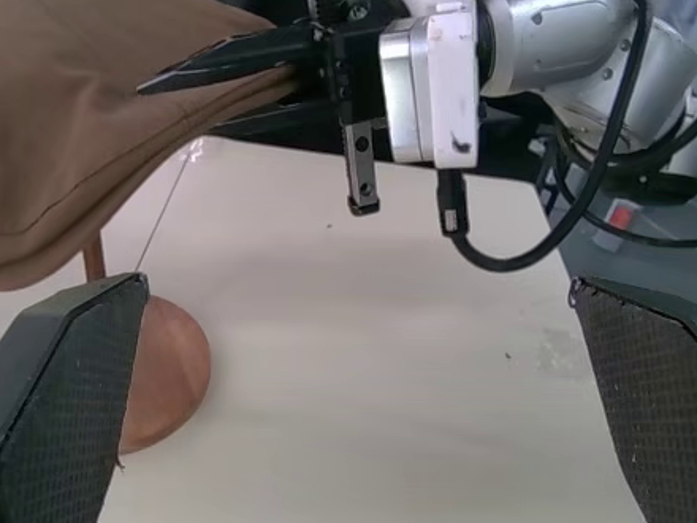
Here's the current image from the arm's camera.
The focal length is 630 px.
Prompt: How far is pixel (51, 325) away from pixel (103, 213), in cm? No need to be exact. Just the number.
Response: 21

Prompt: What's the camera's distance to pixel (51, 325), in cm? No need to be exact. Just the number.
Response: 7

Prompt: Of the two, pixel (113, 338) and pixel (103, 213), which is closest to the camera?
Response: pixel (113, 338)

Prompt: What's the front-to-back distance from pixel (87, 68) to pixel (244, 365), relative to the camera, in cm? No need to be exact. Just the number.
Response: 18

Prompt: Could you check if pixel (618, 389) is closer to the camera than 7 cm? Yes or no?
Response: no

Prompt: How far is pixel (366, 102) from where the picture was taken, in cm? No need to be exact. Just the number.
Response: 26

Prompt: How far is pixel (113, 338) located from pixel (244, 365), in cm? No need to be exact. Just the number.
Response: 36

Prompt: Report the point-to-point distance between pixel (87, 68) and pixel (618, 389). Use cm. No need to be exact. Just the number.
Response: 25

